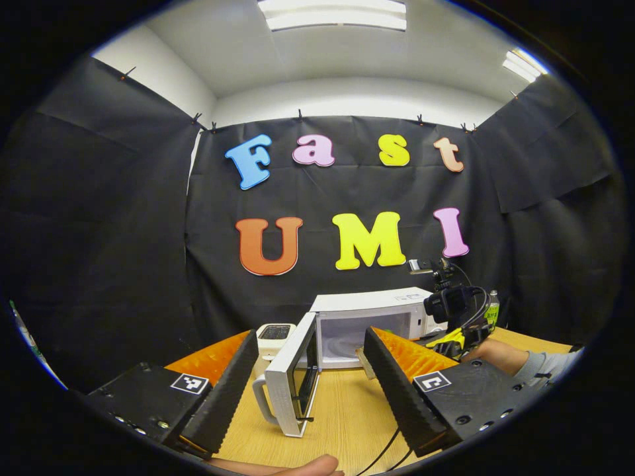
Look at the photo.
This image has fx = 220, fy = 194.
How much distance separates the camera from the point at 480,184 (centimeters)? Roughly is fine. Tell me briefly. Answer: Maybe 94 cm.
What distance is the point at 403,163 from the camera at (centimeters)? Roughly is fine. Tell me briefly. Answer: About 100 cm from the camera.
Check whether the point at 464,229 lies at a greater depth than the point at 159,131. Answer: yes
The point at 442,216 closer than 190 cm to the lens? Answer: yes
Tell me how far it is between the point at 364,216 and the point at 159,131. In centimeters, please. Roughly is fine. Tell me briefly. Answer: roughly 110 cm
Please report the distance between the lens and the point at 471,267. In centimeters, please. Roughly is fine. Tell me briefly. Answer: The camera is 86 cm from the point at 471,267.
